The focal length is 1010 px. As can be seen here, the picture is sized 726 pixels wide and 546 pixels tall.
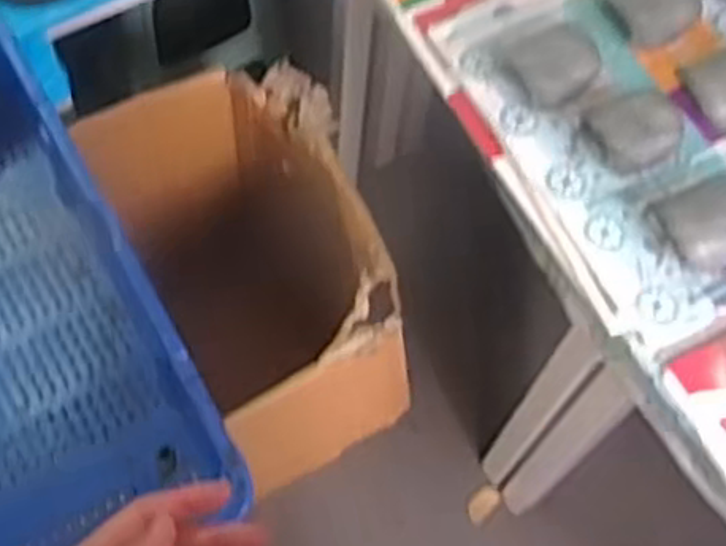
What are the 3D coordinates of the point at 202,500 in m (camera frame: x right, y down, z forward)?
(-0.087, 0.123, 0.542)

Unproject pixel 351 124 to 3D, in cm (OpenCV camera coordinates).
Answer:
(-2.3, -23.0, 159.6)

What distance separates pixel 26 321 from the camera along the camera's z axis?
116.1 cm

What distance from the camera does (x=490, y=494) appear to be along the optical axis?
1760 mm

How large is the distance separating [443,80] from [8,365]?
59.1 cm

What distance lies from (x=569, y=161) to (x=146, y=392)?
520 millimetres

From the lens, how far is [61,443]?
1.101m

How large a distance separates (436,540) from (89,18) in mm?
1056

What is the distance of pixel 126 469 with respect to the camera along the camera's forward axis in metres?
1.098

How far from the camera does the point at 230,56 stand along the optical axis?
1.960 metres

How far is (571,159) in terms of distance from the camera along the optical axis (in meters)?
1.103

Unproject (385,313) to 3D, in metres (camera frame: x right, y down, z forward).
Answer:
(0.022, 0.048, 1.217)

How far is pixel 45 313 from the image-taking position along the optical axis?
3.838 ft

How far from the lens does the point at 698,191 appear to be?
3.454 ft

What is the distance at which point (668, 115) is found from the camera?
1.107m
